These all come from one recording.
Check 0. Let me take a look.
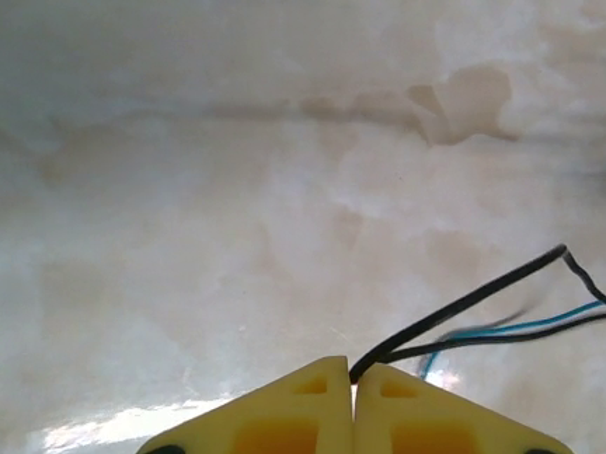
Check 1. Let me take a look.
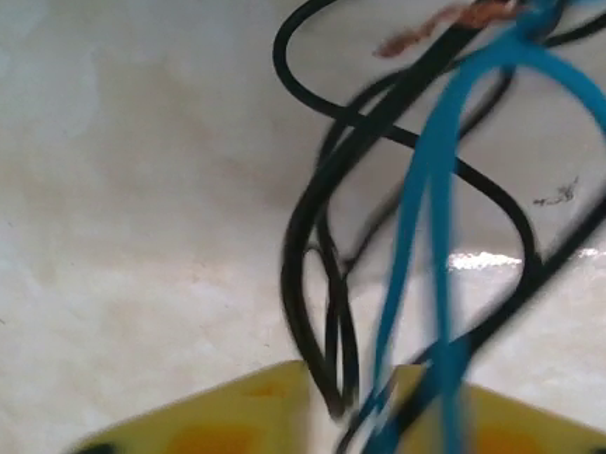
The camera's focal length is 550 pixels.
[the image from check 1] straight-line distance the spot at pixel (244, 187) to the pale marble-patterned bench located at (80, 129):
4.5 cm
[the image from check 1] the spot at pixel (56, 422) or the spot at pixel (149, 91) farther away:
the spot at pixel (56, 422)
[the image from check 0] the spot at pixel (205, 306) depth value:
17.0 cm
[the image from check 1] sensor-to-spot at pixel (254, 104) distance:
12.2 cm
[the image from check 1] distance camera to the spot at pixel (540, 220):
11.1 cm
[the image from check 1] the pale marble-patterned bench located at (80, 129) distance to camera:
14.0 cm
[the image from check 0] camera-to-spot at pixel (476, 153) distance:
18.6 cm
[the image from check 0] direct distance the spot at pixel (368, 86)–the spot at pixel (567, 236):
9.8 cm
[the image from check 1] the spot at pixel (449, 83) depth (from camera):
10.1 cm
